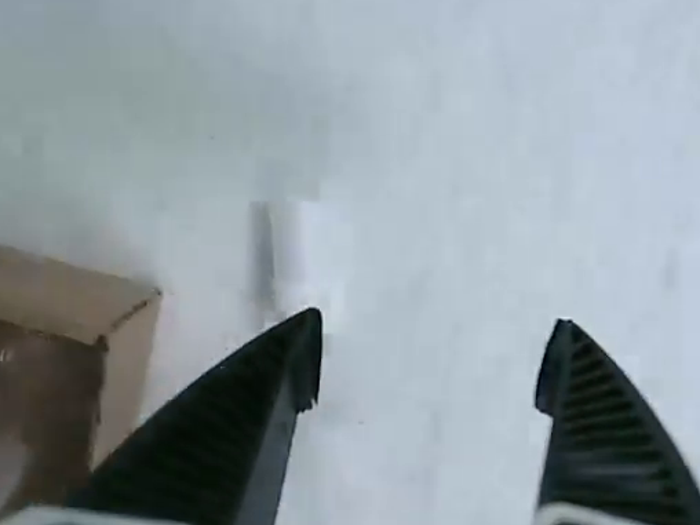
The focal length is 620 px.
Of the spot at pixel (583, 88) and the spot at pixel (110, 379), which lies nearer to the camera?
Answer:
The spot at pixel (110, 379)
The spot at pixel (381, 245) is how far from the camera? A rough figure will do. Write numbers in words.
Answer:
Two hundred millimetres
Quick sanity check: the spot at pixel (562, 270) more than 400 millimetres out from the camera? Return a boolean.
Answer:
False
How much is the distance from the spot at pixel (383, 31) to the spot at pixel (164, 77)? A rough figure will do. Write numbers in words.
Answer:
Sixty-nine millimetres
What is the Euclidean distance between the spot at pixel (583, 88) and the spot at pixel (562, 270)? A rough figure will do. Write numbers in words.
Answer:
Fifty-seven millimetres
What's the distance from my viewpoint to the spot at pixel (383, 31)? A rough figure will do. Write numbers in words.
Answer:
One hundred ninety-one millimetres
